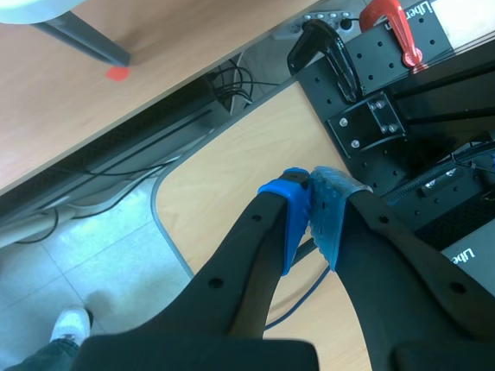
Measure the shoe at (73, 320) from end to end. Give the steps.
Actual span: about 10.1 cm
Edge pixels: (69, 339), (76, 307)
Span in pixels = sqrt((76 - 69)^2 + (339 - 307)^2) = 33 px
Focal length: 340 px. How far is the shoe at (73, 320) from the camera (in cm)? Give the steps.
Distance from the camera = focal length * actual span / span in pixels = 340 * 10.1 / 33 = 104.1 cm
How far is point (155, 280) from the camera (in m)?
1.161
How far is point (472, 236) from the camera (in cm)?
36.2
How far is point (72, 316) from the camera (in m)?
1.068
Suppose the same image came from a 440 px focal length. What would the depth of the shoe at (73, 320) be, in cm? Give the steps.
Distance from the camera = focal length * actual span / span in pixels = 440 * 10.1 / 33 = 134.7 cm
